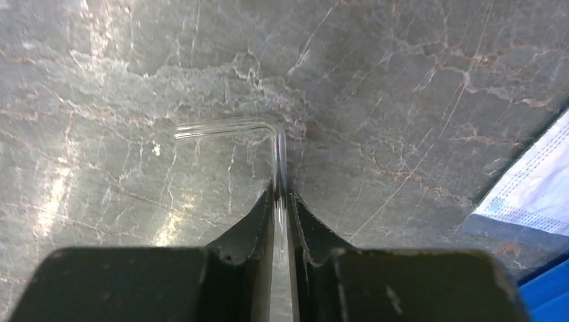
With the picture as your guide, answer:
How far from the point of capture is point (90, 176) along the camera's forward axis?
0.453 ft

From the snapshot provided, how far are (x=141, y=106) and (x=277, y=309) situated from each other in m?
0.17

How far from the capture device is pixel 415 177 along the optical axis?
0.499 ft

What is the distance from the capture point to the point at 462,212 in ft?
0.56

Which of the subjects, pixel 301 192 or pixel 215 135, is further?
pixel 301 192

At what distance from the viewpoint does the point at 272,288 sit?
0.651 feet

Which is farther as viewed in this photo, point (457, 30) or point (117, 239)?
point (117, 239)

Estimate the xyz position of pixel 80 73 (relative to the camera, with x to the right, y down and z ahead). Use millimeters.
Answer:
(-79, -34, 112)

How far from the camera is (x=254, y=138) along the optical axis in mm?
133

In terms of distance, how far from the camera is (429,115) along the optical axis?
0.13 m

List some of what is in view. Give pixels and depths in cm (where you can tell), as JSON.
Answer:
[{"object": "thin clear bent glass tube", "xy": [222, 128]}, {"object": "pale blue face mask", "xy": [537, 188], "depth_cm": 15.9}]

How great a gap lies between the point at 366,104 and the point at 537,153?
9.6 centimetres

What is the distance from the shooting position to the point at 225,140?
13.2 cm

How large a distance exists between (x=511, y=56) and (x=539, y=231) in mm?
128

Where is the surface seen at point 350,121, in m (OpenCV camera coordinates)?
(0.031, -0.018, 0.131)

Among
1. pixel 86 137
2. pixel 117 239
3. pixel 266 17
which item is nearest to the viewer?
pixel 266 17

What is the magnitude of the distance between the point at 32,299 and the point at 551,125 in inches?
7.58

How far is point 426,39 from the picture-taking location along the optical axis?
11.3 cm
